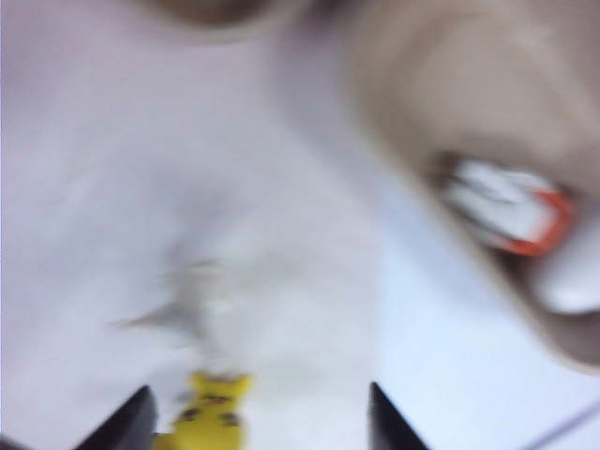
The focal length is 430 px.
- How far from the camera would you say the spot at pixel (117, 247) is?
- 0.210 meters
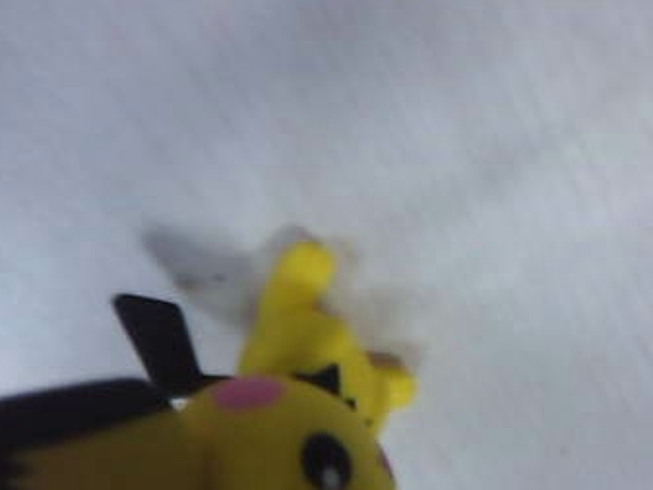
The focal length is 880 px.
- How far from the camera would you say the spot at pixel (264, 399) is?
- 0.099 meters
